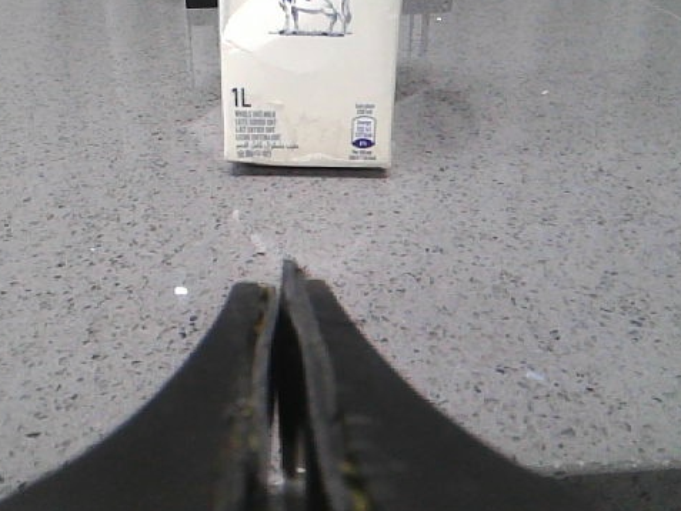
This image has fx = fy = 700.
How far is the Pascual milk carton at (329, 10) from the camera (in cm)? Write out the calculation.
True size ≈ 7.1 cm
Edge pixels: (220, 10), (399, 10)
Size in pixels = 399 - 220 = 179 px
Depth = focal length × true size / size in pixels = 700 × 7.1 / 179 = 27.8 cm
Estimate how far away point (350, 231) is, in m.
0.269
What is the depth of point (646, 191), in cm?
29.1
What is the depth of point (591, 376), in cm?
20.0
